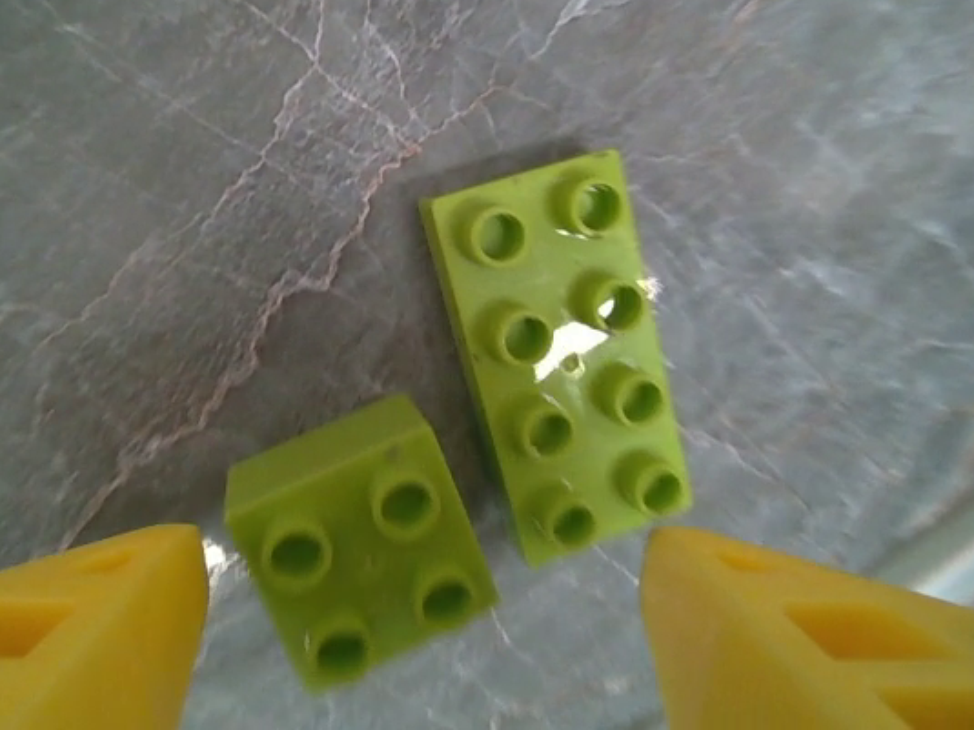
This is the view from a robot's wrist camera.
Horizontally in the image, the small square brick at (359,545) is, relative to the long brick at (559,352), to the left.
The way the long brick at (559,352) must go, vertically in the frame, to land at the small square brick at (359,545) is down.
